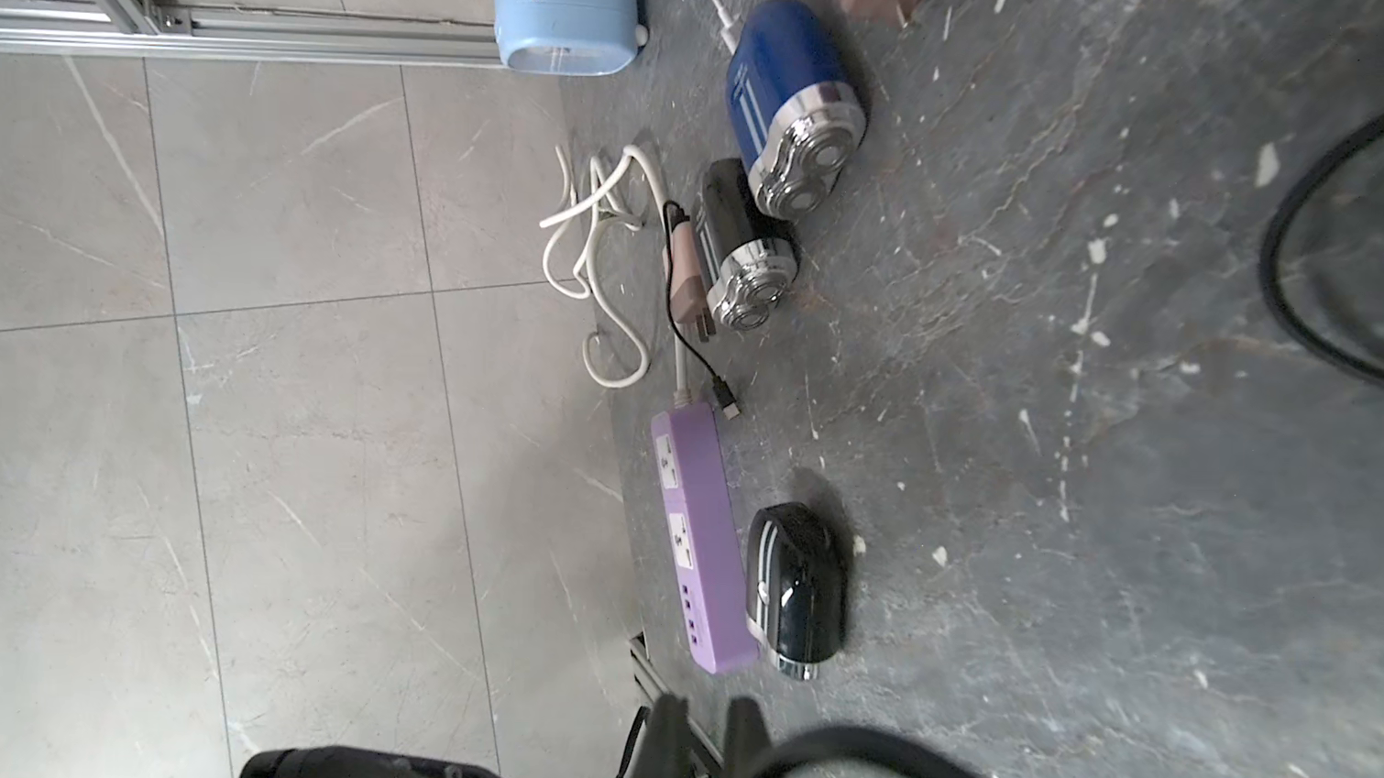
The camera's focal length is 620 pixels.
(1) Test: the black shaver width greater than 7.1 cm? Answer yes or no.
Solution: no
(2) What distance separates the purple power strip from the camera? Reply in plain English.
Solution: Estimated at 39.4 cm.
